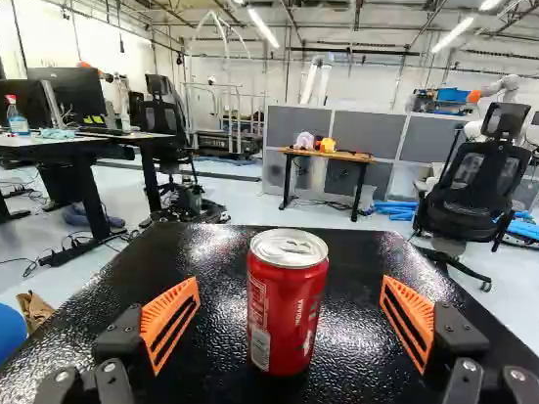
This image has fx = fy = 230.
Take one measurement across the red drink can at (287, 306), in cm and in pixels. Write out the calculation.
Real span ≈ 11.7 cm
Edge pixels: (287, 229), (287, 375)
Apparent span = 375 - 229 = 146 px
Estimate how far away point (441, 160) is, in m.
2.689
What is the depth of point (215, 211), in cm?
226.5
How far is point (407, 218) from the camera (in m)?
2.713
